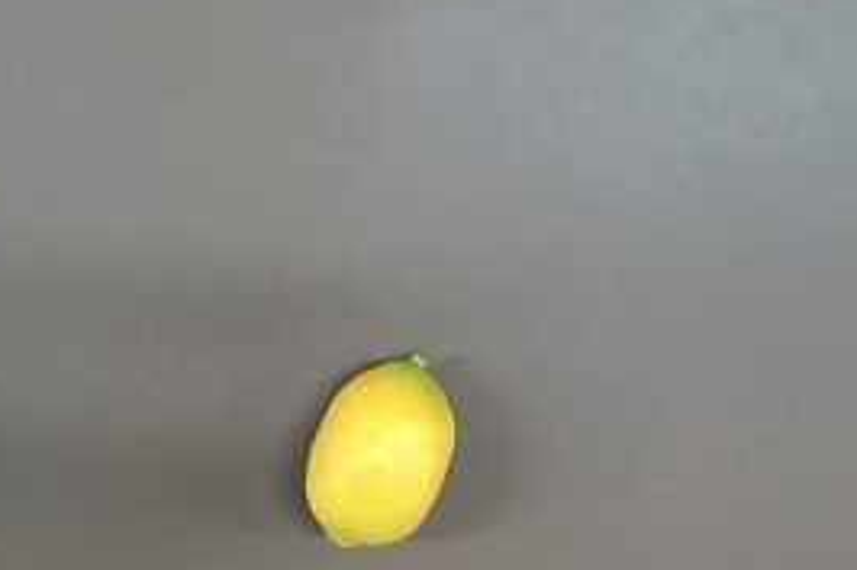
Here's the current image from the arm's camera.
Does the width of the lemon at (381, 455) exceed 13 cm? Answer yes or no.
No.
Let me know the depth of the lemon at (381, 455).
54.8 cm, roughly.
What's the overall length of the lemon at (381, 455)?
It's about 9.1 cm long.
